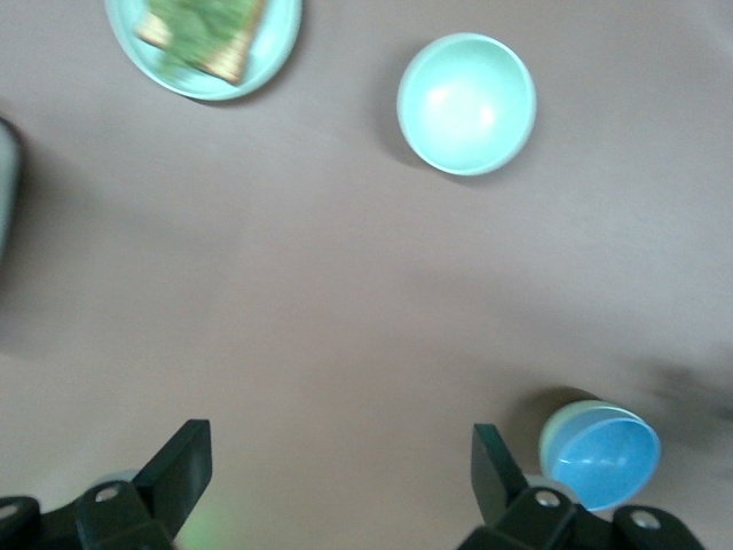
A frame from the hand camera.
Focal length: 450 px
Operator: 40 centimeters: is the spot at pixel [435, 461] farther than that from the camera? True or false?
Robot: true
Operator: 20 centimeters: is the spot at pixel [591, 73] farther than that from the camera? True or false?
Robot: true
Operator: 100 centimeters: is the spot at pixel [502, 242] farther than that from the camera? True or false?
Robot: false
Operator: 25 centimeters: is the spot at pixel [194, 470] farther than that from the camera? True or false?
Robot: false
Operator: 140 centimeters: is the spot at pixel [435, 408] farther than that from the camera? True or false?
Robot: false
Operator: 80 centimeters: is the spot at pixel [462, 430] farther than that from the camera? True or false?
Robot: false
